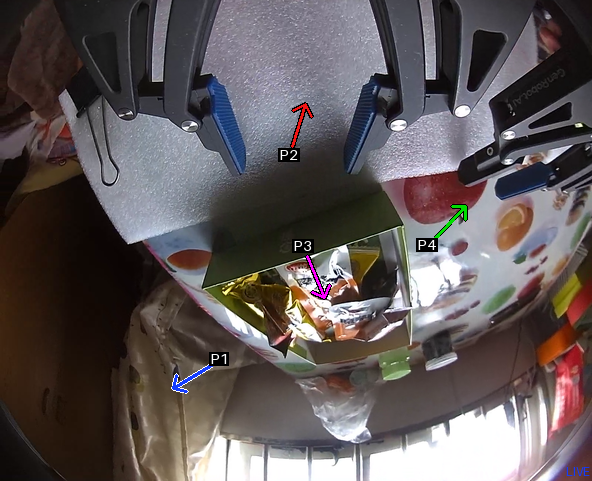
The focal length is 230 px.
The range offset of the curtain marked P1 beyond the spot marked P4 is 10.3 inches.
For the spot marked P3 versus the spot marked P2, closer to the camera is the spot marked P2.
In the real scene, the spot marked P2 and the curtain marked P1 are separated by 25.6 inches, point to point.
